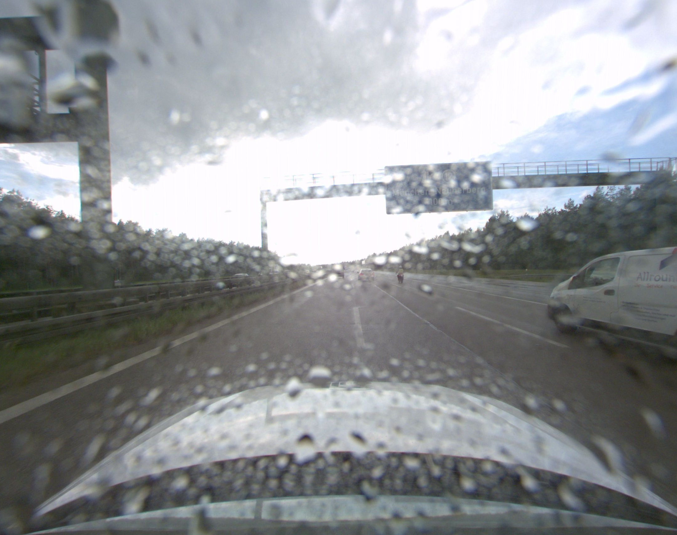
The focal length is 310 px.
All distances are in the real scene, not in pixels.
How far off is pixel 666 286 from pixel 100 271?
1169 cm

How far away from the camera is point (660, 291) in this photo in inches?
185

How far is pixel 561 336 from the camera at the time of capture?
670 cm

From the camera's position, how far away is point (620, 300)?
5434 mm

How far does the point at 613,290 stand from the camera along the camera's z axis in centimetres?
559

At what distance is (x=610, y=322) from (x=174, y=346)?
8555 millimetres

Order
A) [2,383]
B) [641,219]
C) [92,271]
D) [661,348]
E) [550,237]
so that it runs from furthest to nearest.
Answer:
[550,237] → [641,219] → [92,271] → [661,348] → [2,383]

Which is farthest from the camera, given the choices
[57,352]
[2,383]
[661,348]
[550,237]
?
[550,237]

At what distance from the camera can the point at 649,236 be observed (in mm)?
30379

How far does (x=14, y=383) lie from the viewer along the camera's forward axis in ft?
13.8

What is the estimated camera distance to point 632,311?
204 inches

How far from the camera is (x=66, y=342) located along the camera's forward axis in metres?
5.56

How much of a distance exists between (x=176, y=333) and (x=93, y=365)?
2487mm

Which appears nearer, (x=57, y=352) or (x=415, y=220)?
(x=57, y=352)

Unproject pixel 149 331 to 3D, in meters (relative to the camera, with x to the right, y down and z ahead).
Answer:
(-4.33, 1.44, 7.09)

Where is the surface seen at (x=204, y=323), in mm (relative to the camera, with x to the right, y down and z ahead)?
(-4003, 1636, 9174)

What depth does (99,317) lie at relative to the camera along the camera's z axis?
6.20 m

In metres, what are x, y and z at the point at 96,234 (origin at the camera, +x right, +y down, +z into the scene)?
(-6.22, -0.84, 7.94)

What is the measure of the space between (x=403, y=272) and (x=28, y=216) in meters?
54.2

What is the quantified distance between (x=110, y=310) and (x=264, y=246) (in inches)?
619

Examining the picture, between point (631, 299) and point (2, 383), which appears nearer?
point (2, 383)

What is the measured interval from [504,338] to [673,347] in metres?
2.58
